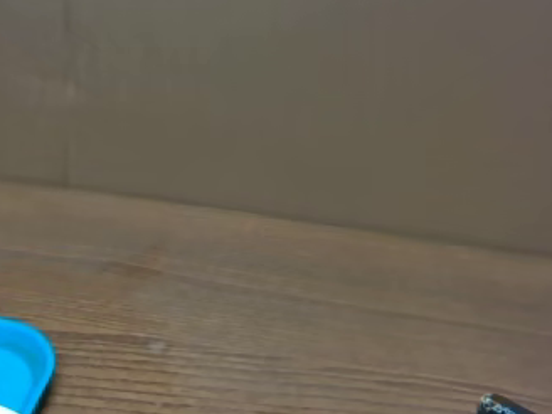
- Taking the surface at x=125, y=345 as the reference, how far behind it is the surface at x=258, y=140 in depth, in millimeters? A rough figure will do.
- About 218 millimeters
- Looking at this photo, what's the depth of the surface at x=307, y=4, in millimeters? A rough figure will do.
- About 542 millimeters
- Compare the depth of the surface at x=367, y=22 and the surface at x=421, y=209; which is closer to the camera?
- The surface at x=367, y=22
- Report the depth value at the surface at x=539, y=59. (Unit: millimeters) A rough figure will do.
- About 575 millimeters
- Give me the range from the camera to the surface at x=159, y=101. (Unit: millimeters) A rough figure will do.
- About 576 millimeters
